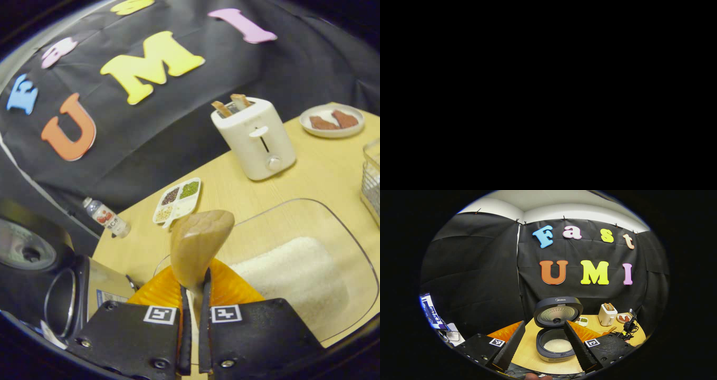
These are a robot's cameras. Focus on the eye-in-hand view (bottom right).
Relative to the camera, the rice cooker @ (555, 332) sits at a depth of 15.9 in.
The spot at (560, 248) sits 33.2 in from the camera.
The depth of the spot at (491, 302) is 25.7 in.
